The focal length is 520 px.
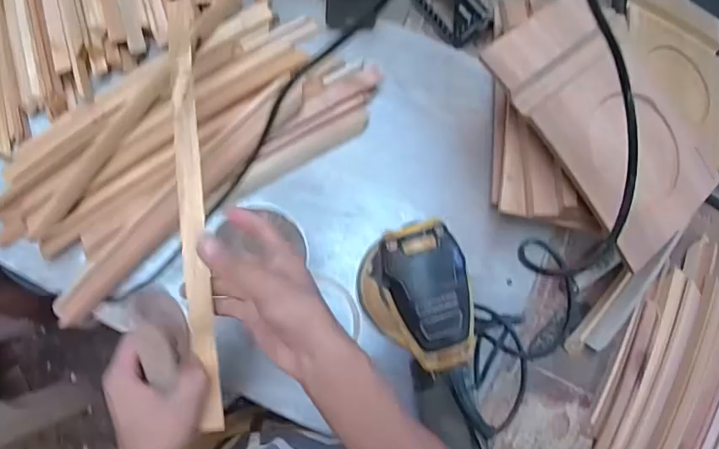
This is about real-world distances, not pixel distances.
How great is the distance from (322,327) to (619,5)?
62.8 centimetres

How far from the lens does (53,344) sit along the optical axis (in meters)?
1.333

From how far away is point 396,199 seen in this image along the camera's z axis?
1.952ft

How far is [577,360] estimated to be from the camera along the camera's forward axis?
1.868 feet

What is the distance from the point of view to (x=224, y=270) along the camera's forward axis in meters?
0.342

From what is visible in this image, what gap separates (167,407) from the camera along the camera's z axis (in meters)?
0.353

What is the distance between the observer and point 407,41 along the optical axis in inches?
24.55

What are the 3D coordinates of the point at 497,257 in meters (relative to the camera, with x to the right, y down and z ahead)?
(0.158, 0.034, 0.583)

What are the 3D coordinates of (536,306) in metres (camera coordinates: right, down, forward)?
(0.209, 0.089, 0.582)

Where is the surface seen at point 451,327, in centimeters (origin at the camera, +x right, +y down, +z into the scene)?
(8.1, 8.6, 44.4)

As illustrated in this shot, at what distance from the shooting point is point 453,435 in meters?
0.491

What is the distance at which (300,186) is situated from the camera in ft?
1.957

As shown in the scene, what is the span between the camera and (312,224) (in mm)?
587

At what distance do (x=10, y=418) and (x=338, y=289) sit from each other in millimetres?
898
